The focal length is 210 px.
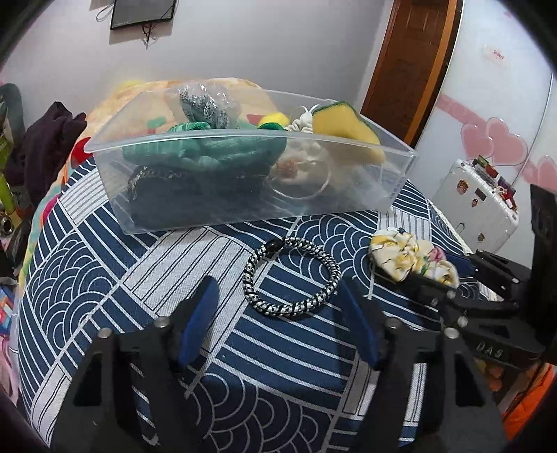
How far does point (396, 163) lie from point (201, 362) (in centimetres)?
20.4

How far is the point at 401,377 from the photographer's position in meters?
0.046

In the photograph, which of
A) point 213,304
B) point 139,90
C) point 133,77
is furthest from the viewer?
point 133,77

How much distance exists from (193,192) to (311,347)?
0.115 metres

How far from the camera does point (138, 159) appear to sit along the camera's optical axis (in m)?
0.093

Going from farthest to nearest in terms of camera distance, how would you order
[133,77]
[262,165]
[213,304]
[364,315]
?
[133,77], [262,165], [213,304], [364,315]

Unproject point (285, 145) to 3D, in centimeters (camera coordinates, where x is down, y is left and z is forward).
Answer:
(-4.7, -0.4, 12.0)

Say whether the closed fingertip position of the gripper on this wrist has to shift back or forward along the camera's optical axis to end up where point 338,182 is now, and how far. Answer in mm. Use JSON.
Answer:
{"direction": "forward", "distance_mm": 31}

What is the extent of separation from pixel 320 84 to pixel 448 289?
2026 mm

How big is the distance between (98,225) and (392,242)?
0.230 metres

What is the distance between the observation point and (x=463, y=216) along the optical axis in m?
0.586

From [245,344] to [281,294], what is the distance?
3.8cm

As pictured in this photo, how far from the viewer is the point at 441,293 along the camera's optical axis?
11.0 centimetres

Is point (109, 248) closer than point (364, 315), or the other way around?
point (364, 315)

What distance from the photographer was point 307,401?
0.082m

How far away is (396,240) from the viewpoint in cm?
14.9

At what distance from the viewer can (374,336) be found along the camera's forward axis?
0.069 metres

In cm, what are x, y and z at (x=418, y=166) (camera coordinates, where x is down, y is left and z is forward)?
(-36.6, -86.9, 109.3)

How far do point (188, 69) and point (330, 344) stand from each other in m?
1.574

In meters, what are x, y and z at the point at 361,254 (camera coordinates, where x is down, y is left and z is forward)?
(0.024, -0.067, 0.163)

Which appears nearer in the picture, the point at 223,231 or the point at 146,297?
the point at 146,297

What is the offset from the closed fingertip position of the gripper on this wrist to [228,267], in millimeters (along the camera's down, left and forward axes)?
(-8, 32, 2)

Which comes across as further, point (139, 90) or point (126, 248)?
point (139, 90)

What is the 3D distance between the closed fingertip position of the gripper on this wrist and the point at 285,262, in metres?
0.017

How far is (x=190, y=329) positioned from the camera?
7.3cm

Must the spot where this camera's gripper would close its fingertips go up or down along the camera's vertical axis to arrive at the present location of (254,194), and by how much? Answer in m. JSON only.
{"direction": "up", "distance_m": 0.055}

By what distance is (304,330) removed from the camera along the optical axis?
4.39 inches
